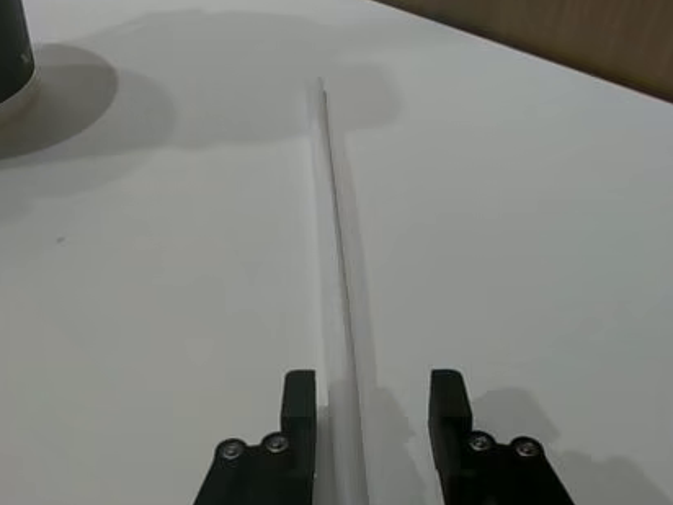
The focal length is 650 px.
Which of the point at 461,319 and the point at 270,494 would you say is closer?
the point at 270,494

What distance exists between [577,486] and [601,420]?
0.070 ft

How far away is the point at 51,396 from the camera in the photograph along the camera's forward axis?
181 millimetres

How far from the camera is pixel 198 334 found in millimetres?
197

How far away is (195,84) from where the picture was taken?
0.292 meters

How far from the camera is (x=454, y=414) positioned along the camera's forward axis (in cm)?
15.4

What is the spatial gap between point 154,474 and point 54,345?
5.5 centimetres

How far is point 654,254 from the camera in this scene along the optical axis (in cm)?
21.9

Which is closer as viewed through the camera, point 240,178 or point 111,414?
point 111,414

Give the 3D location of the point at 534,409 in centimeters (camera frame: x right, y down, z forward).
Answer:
(5.6, 4.4, 18.1)

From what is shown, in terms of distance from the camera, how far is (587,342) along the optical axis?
195mm

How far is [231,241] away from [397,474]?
0.098 meters

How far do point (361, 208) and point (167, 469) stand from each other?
0.114 meters

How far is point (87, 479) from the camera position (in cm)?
16.4

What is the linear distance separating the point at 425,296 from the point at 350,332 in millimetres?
28

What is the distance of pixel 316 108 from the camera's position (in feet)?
0.907

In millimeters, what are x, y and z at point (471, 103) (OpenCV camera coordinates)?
(58, -64, 278)

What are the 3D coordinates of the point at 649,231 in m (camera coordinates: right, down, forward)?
(0.109, -0.007, 0.226)

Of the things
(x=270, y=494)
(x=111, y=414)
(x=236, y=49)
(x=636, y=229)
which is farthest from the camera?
(x=236, y=49)

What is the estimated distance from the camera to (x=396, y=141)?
261 millimetres

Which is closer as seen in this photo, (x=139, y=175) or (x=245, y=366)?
(x=245, y=366)

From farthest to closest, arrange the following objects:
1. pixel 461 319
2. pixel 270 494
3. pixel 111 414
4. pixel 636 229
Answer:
pixel 636 229, pixel 461 319, pixel 111 414, pixel 270 494

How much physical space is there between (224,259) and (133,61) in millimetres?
141
